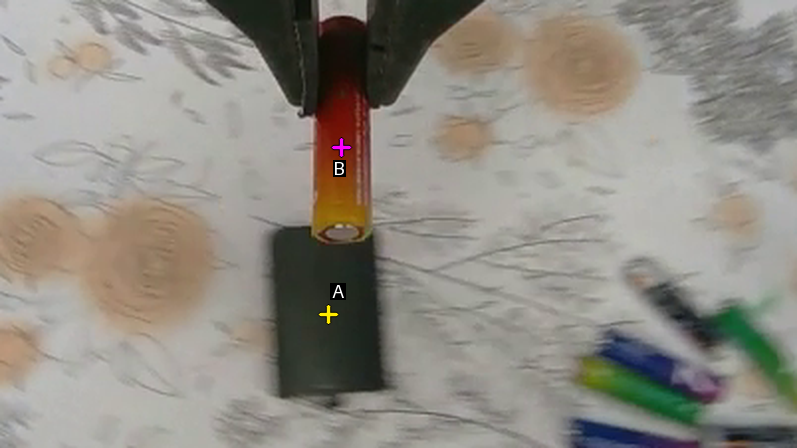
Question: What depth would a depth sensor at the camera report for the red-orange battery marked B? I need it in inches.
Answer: 5.4 inches.

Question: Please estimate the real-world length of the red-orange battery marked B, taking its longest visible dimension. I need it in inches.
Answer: 1.7 inches.

